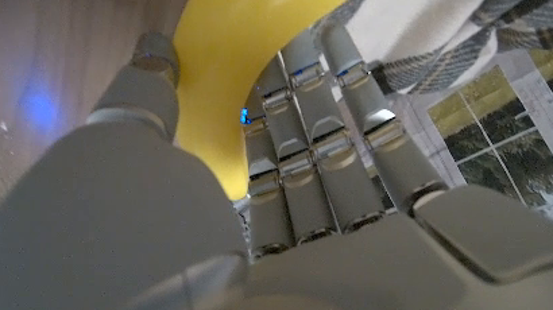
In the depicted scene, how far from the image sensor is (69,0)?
123 millimetres

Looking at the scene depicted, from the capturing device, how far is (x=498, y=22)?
11.45 inches

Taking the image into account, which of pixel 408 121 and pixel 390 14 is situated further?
pixel 408 121

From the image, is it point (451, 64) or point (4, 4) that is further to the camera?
point (451, 64)

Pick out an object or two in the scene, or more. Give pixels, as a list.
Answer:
- banana (260, 12)

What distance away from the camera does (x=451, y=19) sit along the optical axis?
0.258 metres

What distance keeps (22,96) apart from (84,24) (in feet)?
0.178

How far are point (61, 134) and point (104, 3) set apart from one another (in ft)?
0.346

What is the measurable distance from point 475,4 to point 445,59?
0.347 ft

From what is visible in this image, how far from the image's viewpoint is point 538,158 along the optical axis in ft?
1.776

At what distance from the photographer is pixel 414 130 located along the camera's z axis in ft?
2.325

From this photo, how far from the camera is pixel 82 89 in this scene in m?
0.171

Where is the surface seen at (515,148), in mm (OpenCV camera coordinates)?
(458, -10, 565)

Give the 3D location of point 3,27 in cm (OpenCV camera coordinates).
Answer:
(-10.5, -4.5, 12.0)

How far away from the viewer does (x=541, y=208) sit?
21.66 inches

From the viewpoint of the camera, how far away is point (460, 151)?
0.640 meters

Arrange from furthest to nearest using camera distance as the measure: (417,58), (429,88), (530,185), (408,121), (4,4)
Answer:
1. (408,121)
2. (530,185)
3. (429,88)
4. (417,58)
5. (4,4)

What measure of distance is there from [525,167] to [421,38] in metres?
0.446
